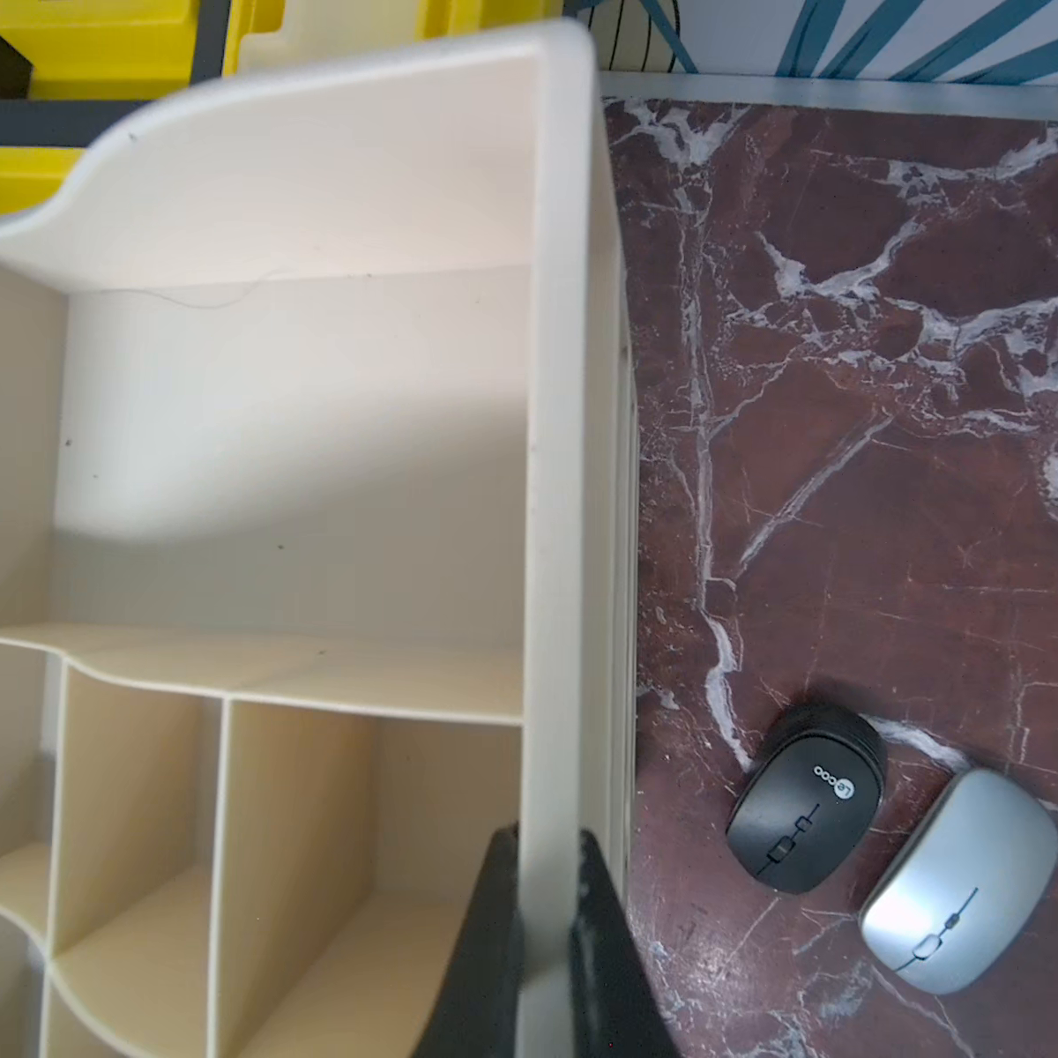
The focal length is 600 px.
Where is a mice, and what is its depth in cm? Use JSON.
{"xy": [961, 887], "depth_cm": 30.1}
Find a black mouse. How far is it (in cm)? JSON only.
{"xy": [808, 802], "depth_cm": 31.0}
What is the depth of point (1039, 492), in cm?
32.3
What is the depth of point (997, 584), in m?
0.324
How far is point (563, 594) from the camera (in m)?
0.078
